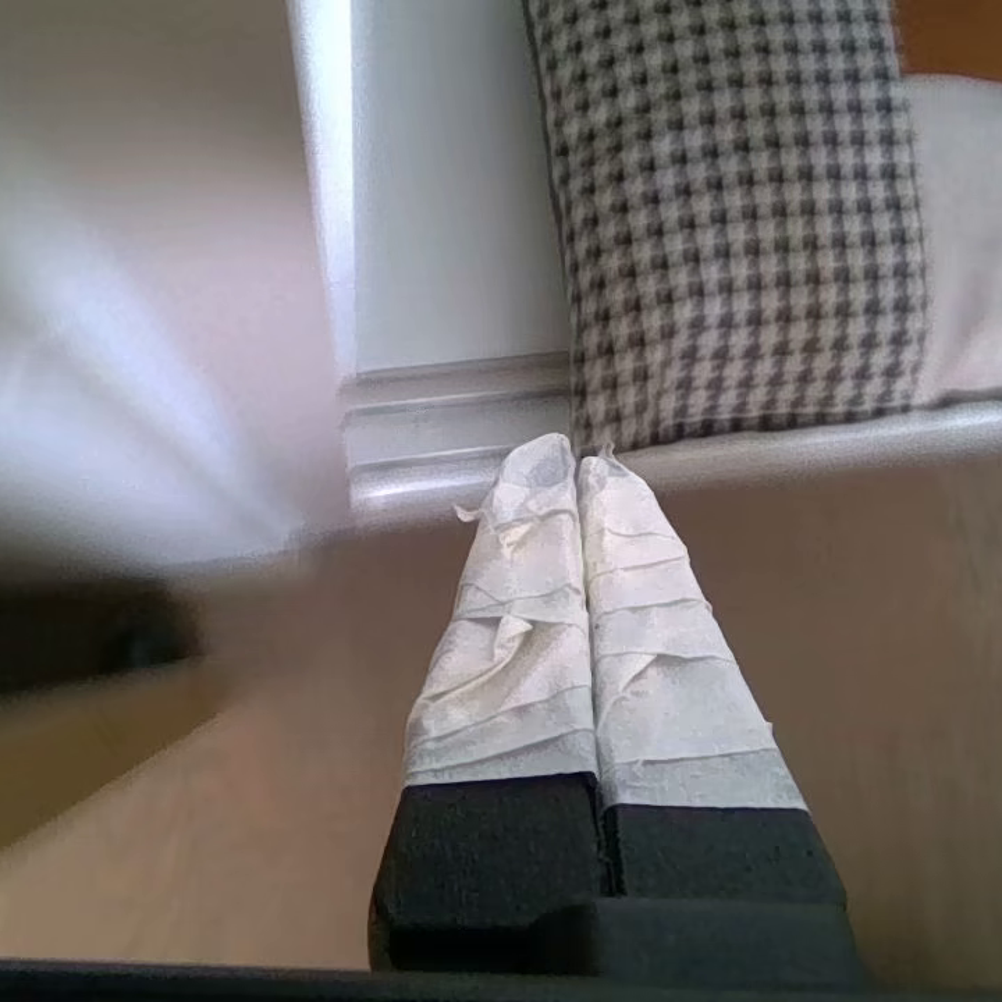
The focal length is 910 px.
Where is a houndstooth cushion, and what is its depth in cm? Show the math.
Location: (722, 102)
Edge pixels: (559, 226), (912, 185)
Apparent size = √((912 - 559)² + (226 - 185)²) = 355 px
Actual size ≈ 24.5 cm
Depth = focal length × actual size / apparent size = 910 × 24.5 / 355 = 62.8 cm
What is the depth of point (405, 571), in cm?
76.4
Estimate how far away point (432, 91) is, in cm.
73.1
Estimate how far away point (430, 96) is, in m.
0.73
